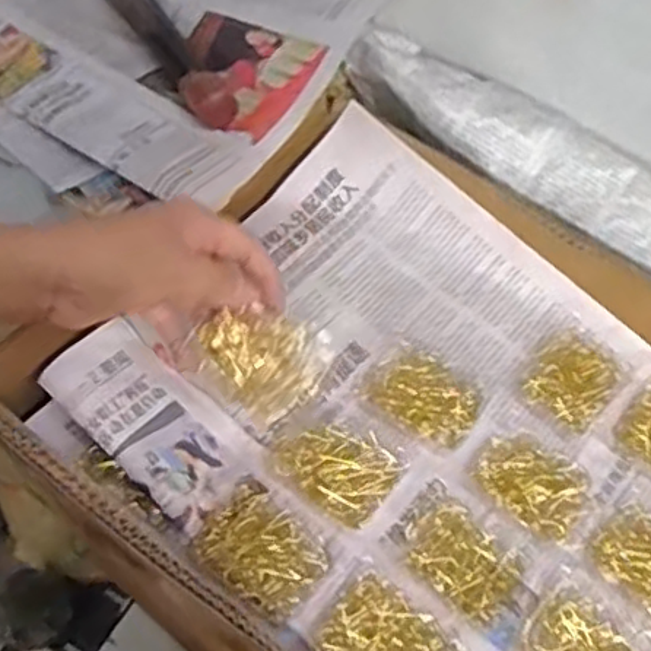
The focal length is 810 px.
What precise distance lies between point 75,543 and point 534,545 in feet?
2.20

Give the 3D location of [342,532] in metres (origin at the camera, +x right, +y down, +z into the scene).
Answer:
(0.010, 0.119, 0.465)

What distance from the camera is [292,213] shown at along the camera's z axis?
0.57m

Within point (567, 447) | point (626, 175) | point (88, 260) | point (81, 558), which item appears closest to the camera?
point (88, 260)

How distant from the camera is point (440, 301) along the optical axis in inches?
21.75

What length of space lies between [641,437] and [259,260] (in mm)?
271

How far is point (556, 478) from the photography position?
484 millimetres

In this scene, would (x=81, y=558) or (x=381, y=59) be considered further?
(x=81, y=558)

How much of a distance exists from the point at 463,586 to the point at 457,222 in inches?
9.85

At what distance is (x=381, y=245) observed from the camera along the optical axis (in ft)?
1.87

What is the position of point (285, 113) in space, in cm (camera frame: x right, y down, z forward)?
(-2.5, -13.4, 51.6)

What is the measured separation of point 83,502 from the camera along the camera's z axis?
42.6cm

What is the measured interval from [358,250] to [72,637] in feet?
2.50

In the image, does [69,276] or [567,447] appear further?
[567,447]

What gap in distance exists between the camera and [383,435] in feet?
1.64

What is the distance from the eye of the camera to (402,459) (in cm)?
47.8

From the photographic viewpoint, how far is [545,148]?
0.61 m

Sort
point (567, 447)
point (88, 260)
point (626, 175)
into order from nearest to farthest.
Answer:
point (88, 260)
point (567, 447)
point (626, 175)

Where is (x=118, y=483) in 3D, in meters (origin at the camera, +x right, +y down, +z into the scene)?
(-0.121, 0.093, 0.476)

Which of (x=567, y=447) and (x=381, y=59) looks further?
(x=381, y=59)

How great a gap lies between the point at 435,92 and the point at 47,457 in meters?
0.39

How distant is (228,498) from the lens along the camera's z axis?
464 millimetres

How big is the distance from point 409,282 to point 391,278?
1.2 centimetres
